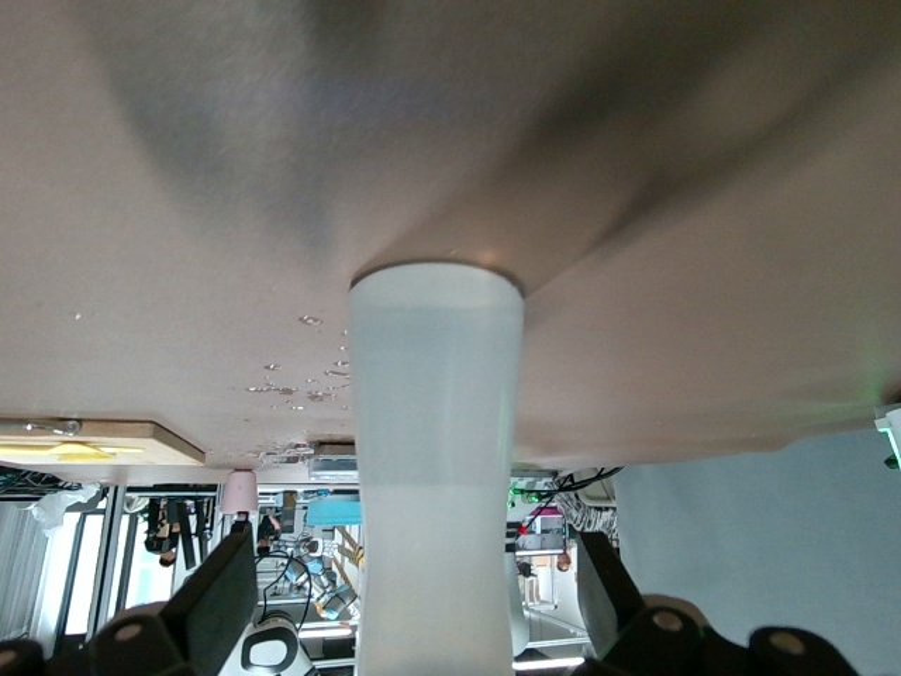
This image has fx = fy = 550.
Forward distance along the gripper's axis, fingertips to the sauce near (434, 423)? No need to be exact. Reply in plain English.
Around 2 centimetres forward.
